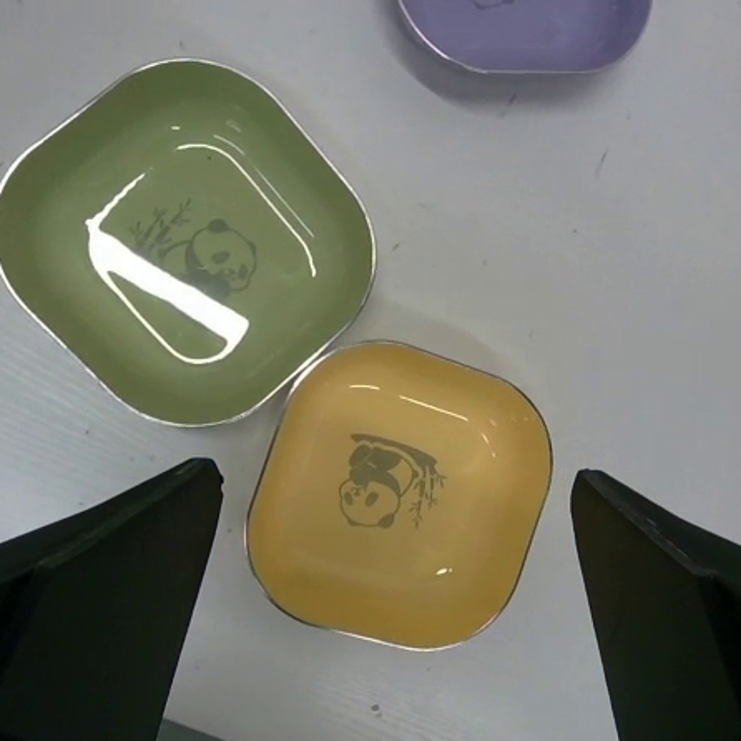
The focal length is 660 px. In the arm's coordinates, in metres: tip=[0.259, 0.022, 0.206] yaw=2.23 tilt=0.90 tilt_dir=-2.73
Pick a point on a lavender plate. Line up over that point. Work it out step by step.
Lavender plate: at (490, 37)
Where the gripper would land: (298, 430)
Offset right in the image ≈ 0.102 m
Offset up in the image ≈ 0.212 m
Image right, in the arm's axes = (cos(yaw), sin(yaw)) = (cos(2.23), sin(2.23)) = (-0.612, 0.790)
Image up, in the arm's axes = (-sin(yaw), cos(yaw)) = (-0.790, -0.612)
Move = offset right × image right + offset up × image up = 0.102 × (-0.612, 0.790) + 0.212 × (-0.790, -0.612) = (-0.230, -0.049) m
New position = tip + move = (0.259, 0.022) + (-0.230, -0.049) = (0.029, -0.027) m
Distance to move = √((-0.230)² + (-0.049)²) = 0.235 m
Lined up before the move (within 0.02 m)? 0.235 ≥ 0.02, so no
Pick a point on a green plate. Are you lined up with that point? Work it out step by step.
Green plate: at (176, 231)
Where the gripper would land: (298, 430)
Offset right in the image ≈ -0.058 m
Offset up in the image ≈ 0.095 m
Image right, in the arm's axes = (cos(yaw), sin(yaw)) = (cos(2.23), sin(2.23)) = (-0.612, 0.790)
Image up, in the arm's axes = (-sin(yaw), cos(yaw)) = (-0.790, -0.612)
Move = offset right × image right + offset up × image up = -0.058 × (-0.612, 0.790) + 0.095 × (-0.790, -0.612) = (-0.040, -0.104) m
New position = tip + move = (0.259, 0.022) + (-0.040, -0.104) = (0.219, -0.082) m
Distance to move = √((-0.040)² + (-0.104)²) = 0.111 m
Lined up (within 0.02 m)? 0.111 ≥ 0.02, so no
